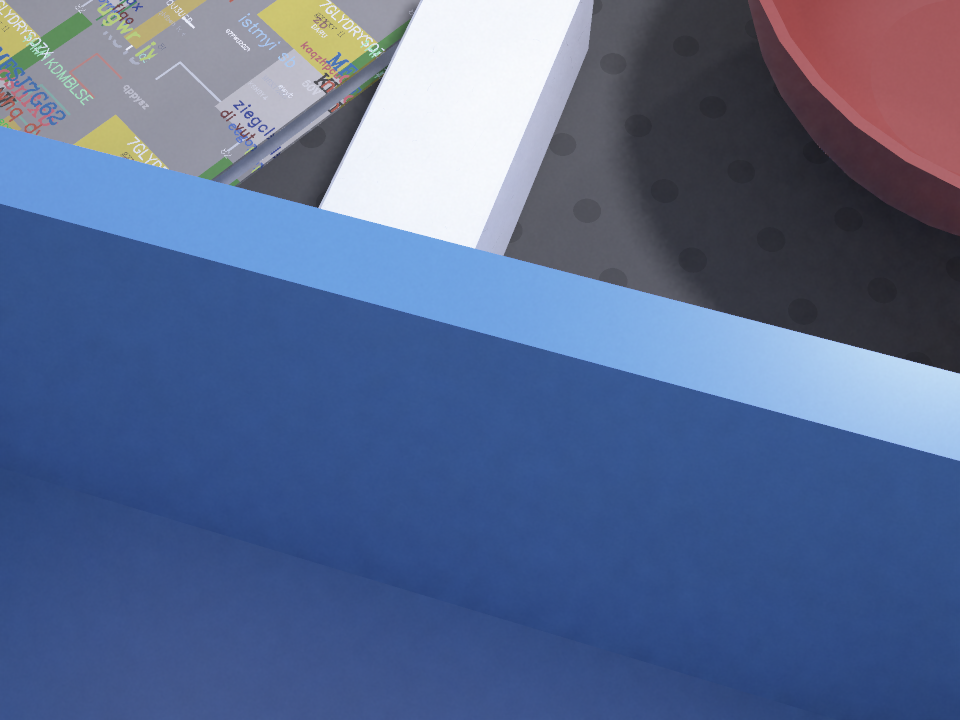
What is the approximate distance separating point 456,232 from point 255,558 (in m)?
0.096

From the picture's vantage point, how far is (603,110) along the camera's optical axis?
33.8cm

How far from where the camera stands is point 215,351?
155 millimetres

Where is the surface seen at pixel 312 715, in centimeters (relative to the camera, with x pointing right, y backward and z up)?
(-4.0, -26.7, -8.5)

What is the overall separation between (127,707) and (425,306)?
0.614 ft

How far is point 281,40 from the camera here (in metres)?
0.336

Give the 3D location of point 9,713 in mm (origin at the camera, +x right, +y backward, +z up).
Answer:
(-112, -269, -84)

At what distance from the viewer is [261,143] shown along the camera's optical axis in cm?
32.3

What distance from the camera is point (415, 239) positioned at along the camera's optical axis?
0.417 feet

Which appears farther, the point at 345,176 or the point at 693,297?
the point at 693,297

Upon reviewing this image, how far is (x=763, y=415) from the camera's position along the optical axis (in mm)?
120

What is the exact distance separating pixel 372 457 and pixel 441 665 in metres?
0.109

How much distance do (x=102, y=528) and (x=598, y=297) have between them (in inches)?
7.94

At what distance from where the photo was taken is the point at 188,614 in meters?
0.277

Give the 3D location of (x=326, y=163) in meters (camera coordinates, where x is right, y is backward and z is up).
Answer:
(-0.045, -0.332, 0.058)

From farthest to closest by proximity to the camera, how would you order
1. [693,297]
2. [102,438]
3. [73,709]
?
[693,297]
[73,709]
[102,438]

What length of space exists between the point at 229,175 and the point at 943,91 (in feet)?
0.695

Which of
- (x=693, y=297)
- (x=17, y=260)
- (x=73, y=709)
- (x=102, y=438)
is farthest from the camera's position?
(x=693, y=297)

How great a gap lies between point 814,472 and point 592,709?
154 mm

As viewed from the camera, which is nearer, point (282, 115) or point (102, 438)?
point (102, 438)

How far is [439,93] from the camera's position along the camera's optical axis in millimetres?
290

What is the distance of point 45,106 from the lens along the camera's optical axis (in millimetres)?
328

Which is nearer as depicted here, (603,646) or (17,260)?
(17,260)
